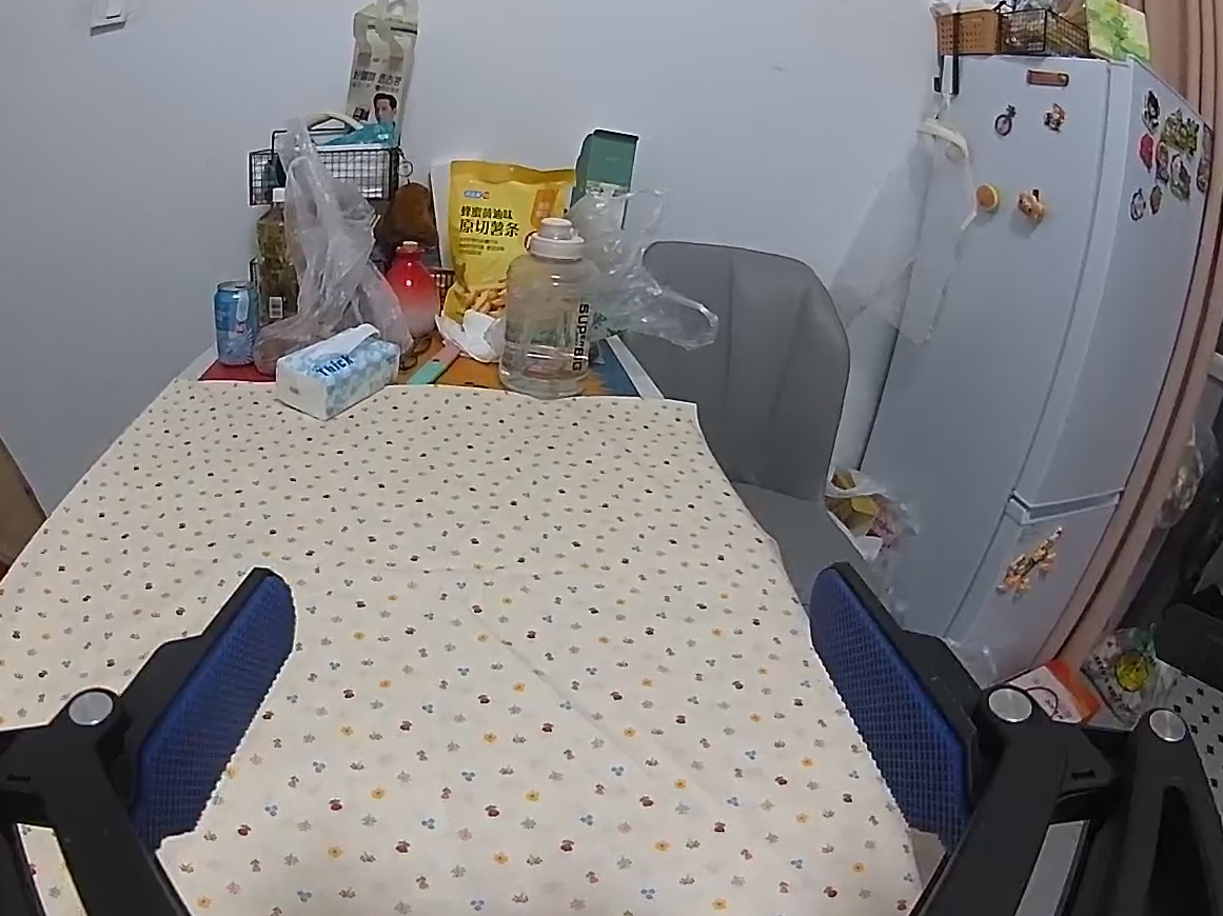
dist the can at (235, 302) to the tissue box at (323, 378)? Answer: 9.1 inches
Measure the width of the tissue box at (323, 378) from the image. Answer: 3.3 inches
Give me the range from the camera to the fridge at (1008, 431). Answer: 41.0 inches
